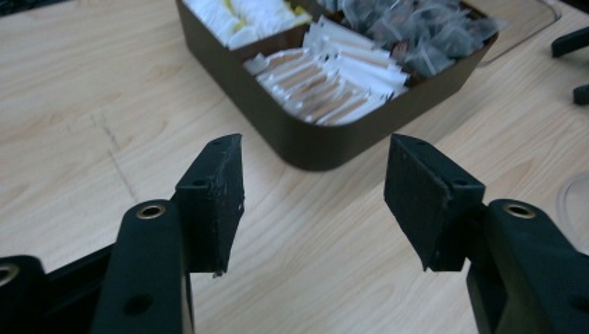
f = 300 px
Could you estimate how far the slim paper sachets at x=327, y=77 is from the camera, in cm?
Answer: 25.2 cm
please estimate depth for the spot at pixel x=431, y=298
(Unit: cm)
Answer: 21.3 cm
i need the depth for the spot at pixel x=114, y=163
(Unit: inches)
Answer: 9.9 in
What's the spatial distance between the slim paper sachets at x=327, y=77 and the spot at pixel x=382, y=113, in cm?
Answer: 5.6 cm
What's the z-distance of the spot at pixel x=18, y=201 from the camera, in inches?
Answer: 9.0 in
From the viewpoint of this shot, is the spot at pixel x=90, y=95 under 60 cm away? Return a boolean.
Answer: true
